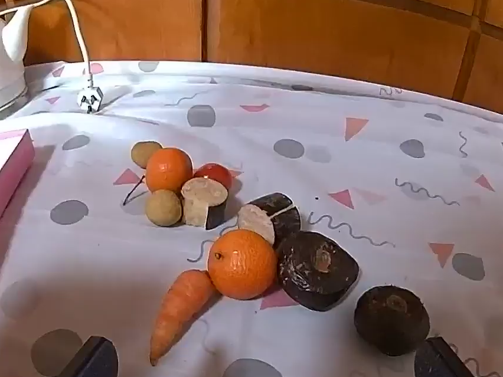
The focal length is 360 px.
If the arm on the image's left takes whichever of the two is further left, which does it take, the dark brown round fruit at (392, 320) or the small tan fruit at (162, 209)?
the small tan fruit
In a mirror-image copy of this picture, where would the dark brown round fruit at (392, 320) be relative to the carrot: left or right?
left
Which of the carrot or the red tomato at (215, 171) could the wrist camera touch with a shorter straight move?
the carrot
